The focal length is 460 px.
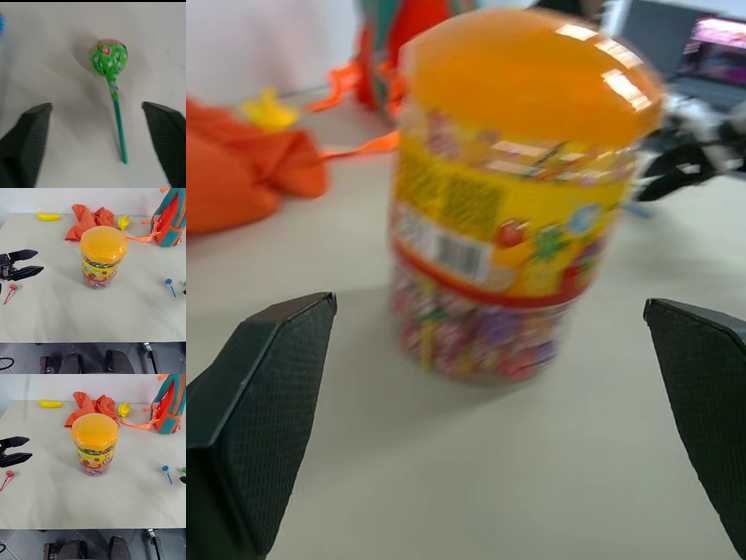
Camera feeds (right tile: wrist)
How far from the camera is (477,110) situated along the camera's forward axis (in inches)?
7.75

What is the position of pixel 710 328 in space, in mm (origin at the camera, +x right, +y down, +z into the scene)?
(40, 8, 75)

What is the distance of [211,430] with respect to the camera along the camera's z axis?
56 mm

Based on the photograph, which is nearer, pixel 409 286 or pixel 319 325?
pixel 319 325

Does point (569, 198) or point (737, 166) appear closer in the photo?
point (569, 198)

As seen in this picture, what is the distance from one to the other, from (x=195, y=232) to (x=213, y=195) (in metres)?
0.034

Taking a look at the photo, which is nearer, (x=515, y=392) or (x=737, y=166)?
(x=515, y=392)

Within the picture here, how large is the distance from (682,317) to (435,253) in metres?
0.167

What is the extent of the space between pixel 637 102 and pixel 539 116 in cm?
4.6

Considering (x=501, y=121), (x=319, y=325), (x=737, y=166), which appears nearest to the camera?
(x=319, y=325)

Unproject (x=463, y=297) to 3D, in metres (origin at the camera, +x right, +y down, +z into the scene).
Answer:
(-0.002, 0.010, 0.250)

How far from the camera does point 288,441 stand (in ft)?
0.244

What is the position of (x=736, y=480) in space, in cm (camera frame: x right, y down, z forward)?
(4.2, 3.1, 7.1)

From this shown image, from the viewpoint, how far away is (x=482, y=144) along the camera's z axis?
0.663 ft

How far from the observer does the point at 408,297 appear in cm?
27.5

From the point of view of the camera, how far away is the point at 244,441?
2.41 inches

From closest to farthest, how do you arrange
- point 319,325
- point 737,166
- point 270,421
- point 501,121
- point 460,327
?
point 270,421
point 319,325
point 501,121
point 460,327
point 737,166

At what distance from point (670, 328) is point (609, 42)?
17.1 cm

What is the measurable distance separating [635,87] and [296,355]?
0.620 feet

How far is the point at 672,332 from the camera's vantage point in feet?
0.296

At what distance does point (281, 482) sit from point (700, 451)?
0.072 meters

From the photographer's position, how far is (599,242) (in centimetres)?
24.4

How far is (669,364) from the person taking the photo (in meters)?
0.093
